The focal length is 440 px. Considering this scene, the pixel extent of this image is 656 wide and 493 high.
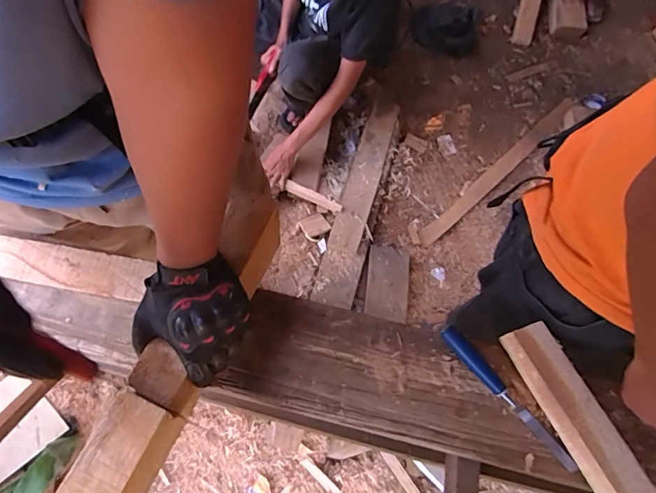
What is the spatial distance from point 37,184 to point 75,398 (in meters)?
0.921

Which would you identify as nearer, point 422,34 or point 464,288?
point 464,288

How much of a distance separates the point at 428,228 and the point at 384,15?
624 millimetres

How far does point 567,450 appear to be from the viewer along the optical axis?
56.9 cm

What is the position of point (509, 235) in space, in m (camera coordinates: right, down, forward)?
(0.260, -0.012, 0.677)

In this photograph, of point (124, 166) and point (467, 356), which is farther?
point (467, 356)

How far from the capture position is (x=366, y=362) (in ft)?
1.984

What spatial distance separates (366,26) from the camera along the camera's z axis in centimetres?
115.0

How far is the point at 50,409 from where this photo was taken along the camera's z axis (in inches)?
44.31

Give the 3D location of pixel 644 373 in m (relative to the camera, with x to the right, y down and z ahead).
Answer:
(0.350, 0.144, 0.523)

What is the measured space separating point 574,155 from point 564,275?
0.142 meters

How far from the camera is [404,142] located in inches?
61.25

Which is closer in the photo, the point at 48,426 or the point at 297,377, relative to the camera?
the point at 297,377

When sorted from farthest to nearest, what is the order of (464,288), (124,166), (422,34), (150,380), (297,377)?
(422,34) → (464,288) → (297,377) → (124,166) → (150,380)

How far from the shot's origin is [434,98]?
5.443 ft

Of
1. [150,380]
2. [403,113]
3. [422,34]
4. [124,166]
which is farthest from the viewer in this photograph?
[422,34]

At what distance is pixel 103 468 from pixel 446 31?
1.896 metres

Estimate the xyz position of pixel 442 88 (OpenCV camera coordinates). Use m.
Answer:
(0.398, -0.555, 1.673)

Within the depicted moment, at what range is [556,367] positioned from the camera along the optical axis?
1.929ft

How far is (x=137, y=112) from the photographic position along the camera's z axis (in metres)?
0.295

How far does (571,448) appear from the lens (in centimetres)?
56.4

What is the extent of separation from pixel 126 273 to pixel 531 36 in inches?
71.14

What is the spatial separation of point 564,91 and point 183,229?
1710mm
